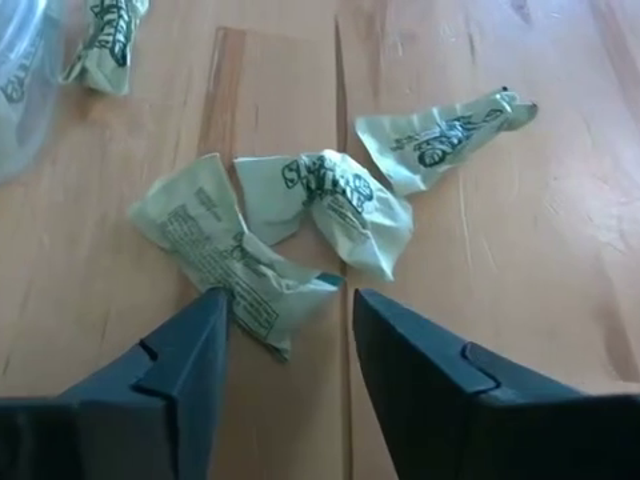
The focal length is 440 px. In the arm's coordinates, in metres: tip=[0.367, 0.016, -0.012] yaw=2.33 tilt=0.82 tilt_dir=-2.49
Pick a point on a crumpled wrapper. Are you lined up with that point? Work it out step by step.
Crumpled wrapper: at (260, 260)
Where the gripper would land if it went straight down: (299, 312)
Gap right in the picture: about -0.010 m
Gap up in the picture: about 0.011 m
Picture right, in the arm's axes = (cos(yaw), sin(yaw)) = (cos(2.33), sin(2.33)) = (-0.688, 0.725)
Picture up, in the arm's axes = (-sin(yaw), cos(yaw)) = (-0.725, -0.688)
Move = gap right * picture right + gap up * picture up = -0.010 * (-0.688, 0.725) + 0.011 * (-0.725, -0.688) = (-0.001, -0.015) m
New position = tip + move = (0.367, 0.016) + (-0.001, -0.015) = (0.366, 0.001) m
Distance to move = sqrt((-0.001)^2 + (-0.015)^2) = 0.015 m
Lined up (within 0.02 m)? 0.015 < 0.02, so yes
